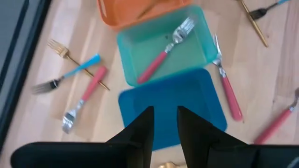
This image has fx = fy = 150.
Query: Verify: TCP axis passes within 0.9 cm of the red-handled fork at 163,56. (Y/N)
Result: N
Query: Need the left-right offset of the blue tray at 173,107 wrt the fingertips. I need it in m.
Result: 0.040 m to the right, roughly.
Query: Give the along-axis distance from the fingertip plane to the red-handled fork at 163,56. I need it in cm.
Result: 26.2 cm forward.
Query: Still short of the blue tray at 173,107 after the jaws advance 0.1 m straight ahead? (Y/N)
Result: Y
